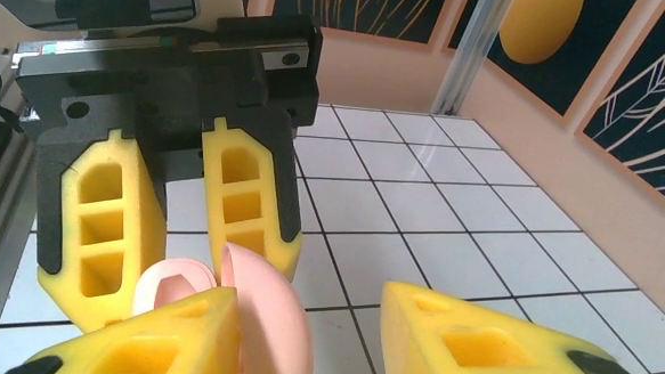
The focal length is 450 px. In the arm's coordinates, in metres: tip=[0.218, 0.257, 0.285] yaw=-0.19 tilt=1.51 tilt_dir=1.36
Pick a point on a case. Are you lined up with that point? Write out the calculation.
Case: at (272, 330)
Where the gripper would land if lowered straight down: (304, 320)
Gap right in the picture ≈ -0.006 m
Gap up in the picture ≈ -0.003 m
Picture right, in the arm's axes = (cos(yaw), sin(yaw)) = (cos(-0.19), sin(-0.19)) = (0.982, -0.189)
Picture up, in the arm's axes = (-sin(yaw), cos(yaw)) = (0.189, 0.982)
Move = gap right * picture right + gap up * picture up = -0.006 * (0.982, -0.189) + (-0.003) * (0.189, 0.982) = (-0.006, -0.002) m
Target = tip + move = (0.218, 0.257) + (-0.006, -0.002) = (0.212, 0.255) m
Distance to move = sqrt((-0.006)^2 + (-0.002)^2) = 0.006 m
Lined up (within 0.02 m)? 0.006 < 0.02, so yes
